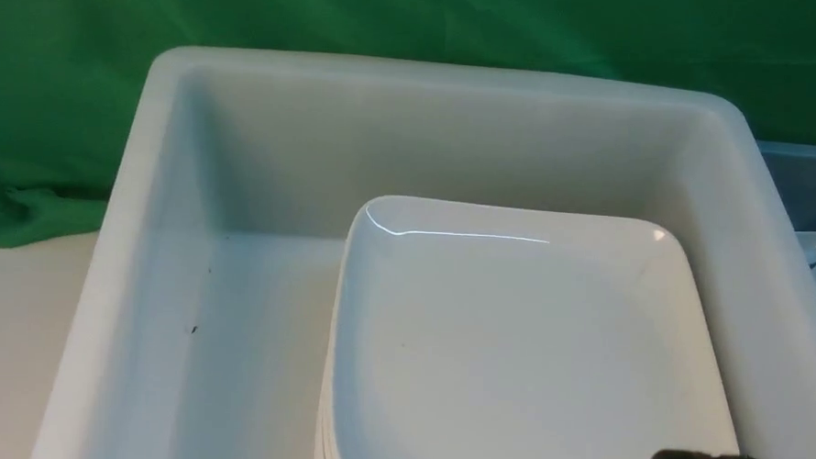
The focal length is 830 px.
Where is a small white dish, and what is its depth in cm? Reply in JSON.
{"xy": [523, 374], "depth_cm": 50.6}
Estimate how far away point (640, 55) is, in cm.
58.6
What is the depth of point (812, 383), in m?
0.441
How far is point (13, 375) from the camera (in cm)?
54.9
